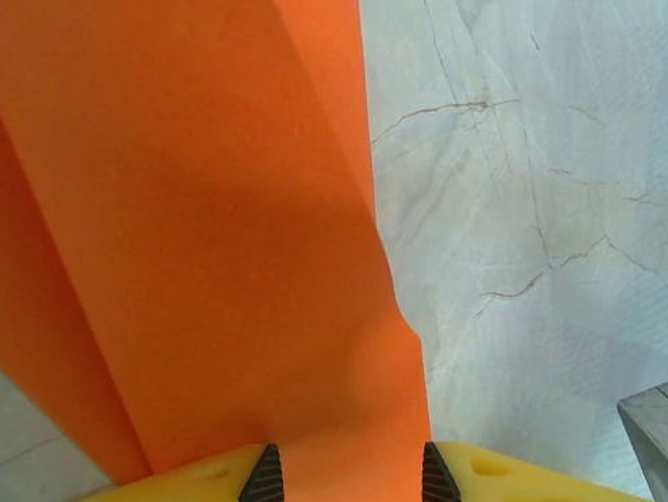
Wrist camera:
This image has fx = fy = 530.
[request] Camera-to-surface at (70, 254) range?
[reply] 6.6 cm
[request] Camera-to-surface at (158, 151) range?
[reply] 7.1 cm
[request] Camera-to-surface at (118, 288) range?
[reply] 7.1 cm
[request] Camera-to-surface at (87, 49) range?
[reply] 6.4 cm
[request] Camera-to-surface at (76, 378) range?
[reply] 6.9 cm
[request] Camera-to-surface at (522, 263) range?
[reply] 13.8 cm
